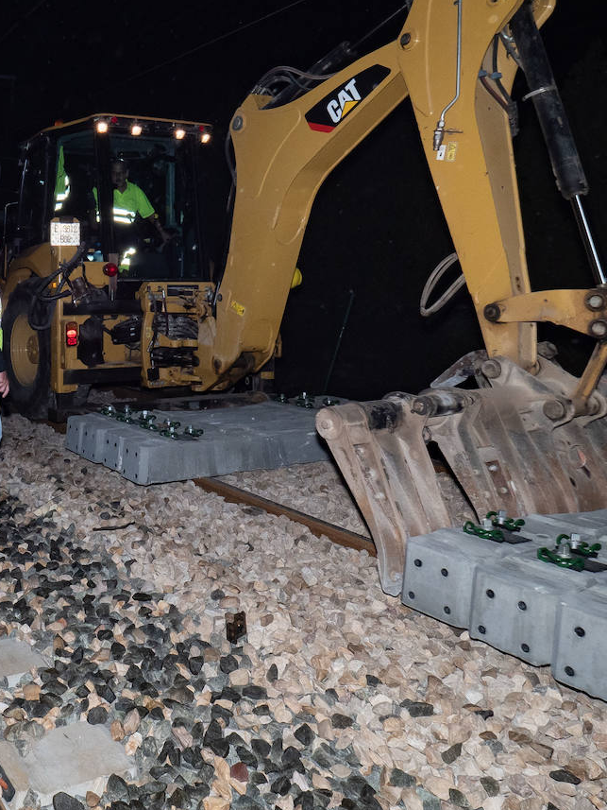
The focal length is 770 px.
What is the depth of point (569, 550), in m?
3.375
